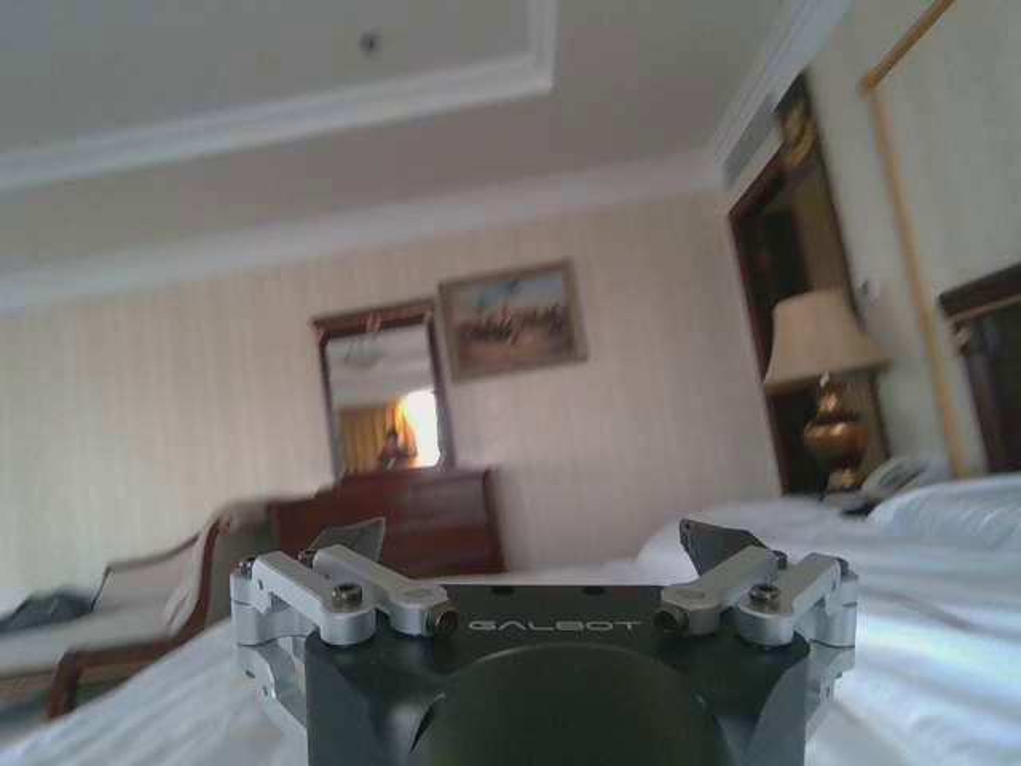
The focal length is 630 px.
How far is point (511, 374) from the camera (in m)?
3.52
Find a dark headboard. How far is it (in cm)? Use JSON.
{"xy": [983, 307], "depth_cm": 161.8}
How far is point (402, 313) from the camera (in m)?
3.53
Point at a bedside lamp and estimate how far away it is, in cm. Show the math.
Position in the image: (820, 342)
Endpoints: (783, 302), (867, 440)
Apparent size = √((867 - 783)² + (440 - 302)²) = 162 px
Real size ≈ 55.5 cm
Depth = focal length · real size / apparent size = 630 · 55.5 / 162 = 215.8 cm
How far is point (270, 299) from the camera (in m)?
3.64
